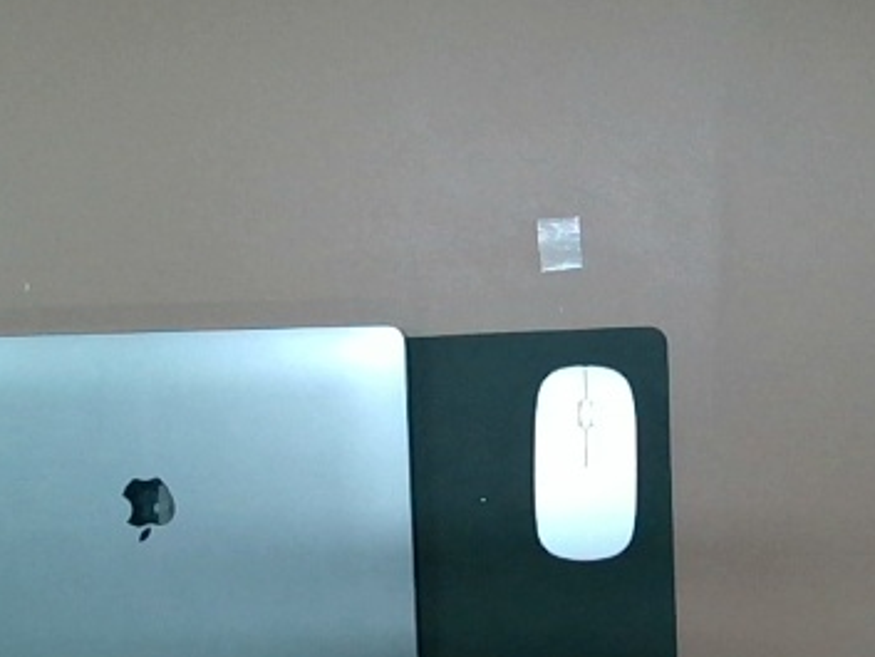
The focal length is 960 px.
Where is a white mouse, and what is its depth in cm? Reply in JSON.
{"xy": [583, 402], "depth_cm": 55.9}
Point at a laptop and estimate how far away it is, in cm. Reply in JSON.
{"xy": [142, 509], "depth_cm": 55.8}
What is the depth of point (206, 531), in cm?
55.9
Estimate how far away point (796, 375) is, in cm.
55.6
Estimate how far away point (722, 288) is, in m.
0.55
